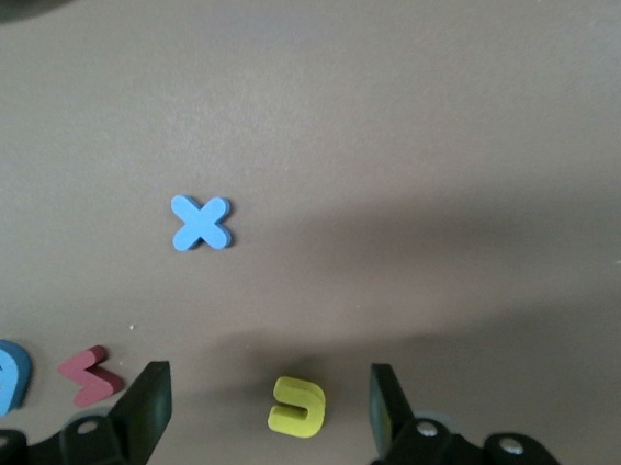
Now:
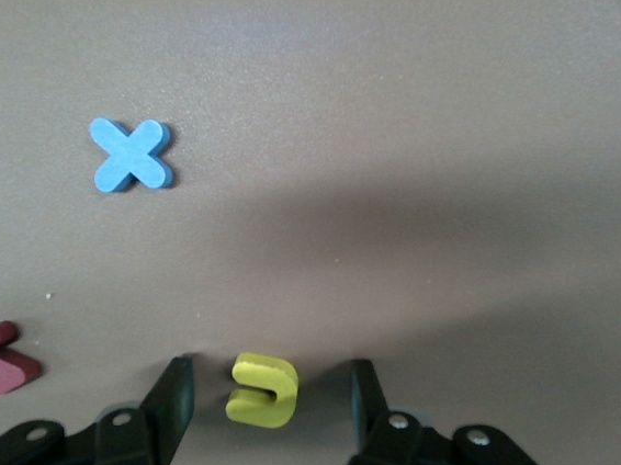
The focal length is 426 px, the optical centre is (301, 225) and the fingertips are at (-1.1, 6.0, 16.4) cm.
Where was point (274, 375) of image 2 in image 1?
[305, 396]
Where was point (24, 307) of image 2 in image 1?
[113, 335]
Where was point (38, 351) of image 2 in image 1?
[122, 370]
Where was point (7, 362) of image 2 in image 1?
[99, 377]
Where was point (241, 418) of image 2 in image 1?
[280, 429]
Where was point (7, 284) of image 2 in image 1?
[100, 317]
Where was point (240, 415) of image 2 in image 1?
[279, 426]
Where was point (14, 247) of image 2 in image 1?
[107, 290]
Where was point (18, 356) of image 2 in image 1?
[107, 373]
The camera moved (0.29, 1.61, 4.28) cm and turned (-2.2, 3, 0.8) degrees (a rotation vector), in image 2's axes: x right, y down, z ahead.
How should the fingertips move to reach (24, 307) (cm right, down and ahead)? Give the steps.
In image 1: (113, 335)
Lens distortion: small
With the camera's turn undone = (113, 335) rotated by (2.2, -3, -0.8) degrees = (89, 323)
Disparity in x = 89 - 24 = 65 px
Pixels from centre = 89 - 301 = -212 px
Depth = (focal length * move right - pixels from centre * move ahead) / disparity = (426 * 0.29 - (-212) * 4.28) / 65 = (123.54 - (-907.36)) / 65 = 1030.9 / 65 = 15.9 cm
Right of the camera = (x - centre x) * depth / focal length = (24 - 301) * 15.9 / 426 = -10.3 cm
Down from the camera = (y - centre y) * depth / focal length = (307 - 225) * 15.9 / 426 = 3.1 cm
Offset = (right, down, depth) - fingertips = (-10.3, 3.1, 15.9) - (-1.1, 6.0, 16.4) = (-9.2, -2.9, -0.5) cm
Between the fingers? no
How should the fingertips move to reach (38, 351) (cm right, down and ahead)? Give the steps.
In image 1: (122, 370)
Lens distortion: small
With the camera's turn undone = (122, 370) rotated by (2.2, -3, -0.8) degrees = (100, 358)
Disparity in x = 100 - 38 = 62 px
Pixels from centre = 100 - 301 = -201 px
Depth = (focal length * move right - pixels from centre * move ahead) / disparity = (426 * 0.29 - (-201) * 4.28) / 62 = (123.54 - (-860.28)) / 62 = 983.82 / 62 = 15.9 cm
Right of the camera = (x - centre x) * depth / focal length = (38 - 301) * 15.9 / 426 = -9.8 cm
Down from the camera = (y - centre y) * depth / focal length = (351 - 225) * 15.9 / 426 = 4.7 cm
Offset = (right, down, depth) - fingertips = (-9.8, 4.7, 15.9) - (-1.1, 6.0, 16.4) = (-8.7, -1.3, -0.5) cm
Between the fingers? no
